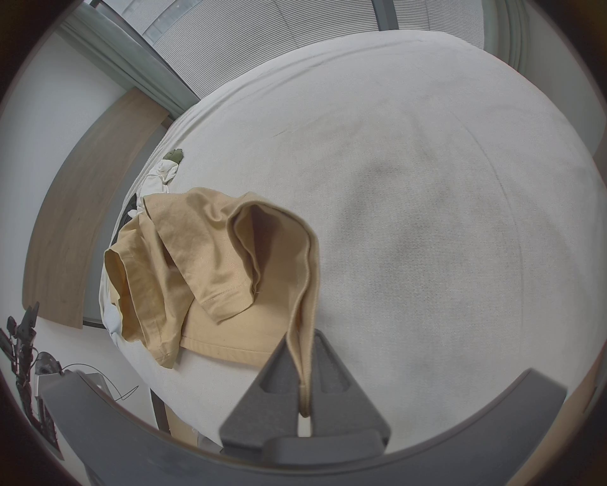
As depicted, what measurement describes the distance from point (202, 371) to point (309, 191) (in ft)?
0.82

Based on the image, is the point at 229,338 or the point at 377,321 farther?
the point at 229,338

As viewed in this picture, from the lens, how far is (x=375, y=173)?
143 millimetres

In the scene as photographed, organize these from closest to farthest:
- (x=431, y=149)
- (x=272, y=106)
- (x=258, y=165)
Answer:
(x=431, y=149) < (x=258, y=165) < (x=272, y=106)

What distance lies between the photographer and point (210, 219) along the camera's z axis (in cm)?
15.1

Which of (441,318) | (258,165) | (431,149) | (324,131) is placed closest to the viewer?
(441,318)

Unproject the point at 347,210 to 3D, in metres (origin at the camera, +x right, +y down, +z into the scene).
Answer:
(0.040, -0.029, 0.142)

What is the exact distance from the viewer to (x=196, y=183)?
11.21 inches

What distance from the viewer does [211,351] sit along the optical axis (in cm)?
13.5

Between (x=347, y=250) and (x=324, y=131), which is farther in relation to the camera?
(x=324, y=131)

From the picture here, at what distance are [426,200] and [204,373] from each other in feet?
0.98

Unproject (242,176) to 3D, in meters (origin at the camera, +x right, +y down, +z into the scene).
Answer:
(-0.090, -0.099, 0.224)

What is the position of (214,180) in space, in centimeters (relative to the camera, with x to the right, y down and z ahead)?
(-15.5, -11.1, 25.6)

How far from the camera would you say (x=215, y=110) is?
44.3 centimetres

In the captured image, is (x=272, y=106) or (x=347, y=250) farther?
(x=272, y=106)

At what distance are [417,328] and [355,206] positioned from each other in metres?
0.11

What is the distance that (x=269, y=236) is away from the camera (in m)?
0.11

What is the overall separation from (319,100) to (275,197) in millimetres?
211

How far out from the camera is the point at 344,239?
0.13 meters

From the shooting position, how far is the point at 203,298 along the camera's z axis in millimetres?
137

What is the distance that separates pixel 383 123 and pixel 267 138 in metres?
0.17

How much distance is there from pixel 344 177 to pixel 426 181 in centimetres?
7.9

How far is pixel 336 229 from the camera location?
140 mm
